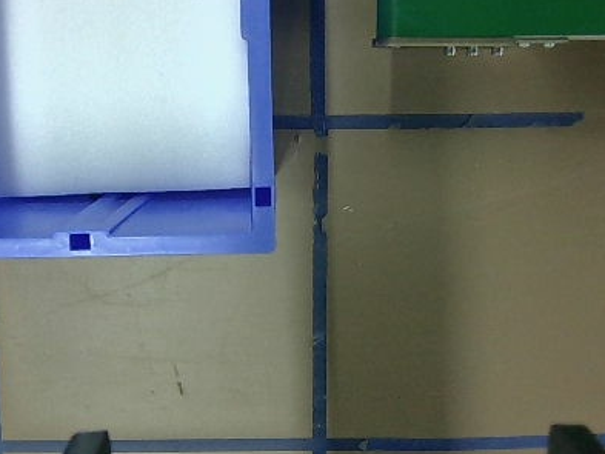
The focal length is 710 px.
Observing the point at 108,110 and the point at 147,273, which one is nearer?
the point at 108,110

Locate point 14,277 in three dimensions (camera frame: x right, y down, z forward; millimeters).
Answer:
(-209, 37, 511)

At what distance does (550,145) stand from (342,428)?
0.836 ft

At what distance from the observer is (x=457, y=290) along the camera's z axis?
0.523 metres

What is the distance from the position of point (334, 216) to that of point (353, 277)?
0.047 meters

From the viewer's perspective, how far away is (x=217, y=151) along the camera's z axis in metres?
0.464

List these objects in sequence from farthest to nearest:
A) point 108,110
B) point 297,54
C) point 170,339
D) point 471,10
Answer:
point 170,339 → point 297,54 → point 108,110 → point 471,10

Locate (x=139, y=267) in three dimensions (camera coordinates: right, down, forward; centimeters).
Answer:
(-11.8, 2.9, 51.2)

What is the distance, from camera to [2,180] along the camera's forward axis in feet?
1.507

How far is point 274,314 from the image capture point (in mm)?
522

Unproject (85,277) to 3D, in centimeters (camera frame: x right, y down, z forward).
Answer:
(-15.7, 3.7, 51.3)

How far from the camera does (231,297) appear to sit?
51.9cm

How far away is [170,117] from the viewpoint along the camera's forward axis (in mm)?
459

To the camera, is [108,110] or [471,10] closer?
[471,10]

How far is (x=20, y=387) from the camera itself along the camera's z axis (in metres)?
0.526

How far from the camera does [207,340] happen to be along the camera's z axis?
52.4 centimetres

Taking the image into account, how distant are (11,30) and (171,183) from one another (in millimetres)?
142

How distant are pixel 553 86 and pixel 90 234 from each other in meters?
0.330

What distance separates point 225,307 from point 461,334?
0.567 ft

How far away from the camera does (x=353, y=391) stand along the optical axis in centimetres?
53.5

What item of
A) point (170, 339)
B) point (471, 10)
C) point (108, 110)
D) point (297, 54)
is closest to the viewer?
point (471, 10)

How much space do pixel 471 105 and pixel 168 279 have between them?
0.814ft
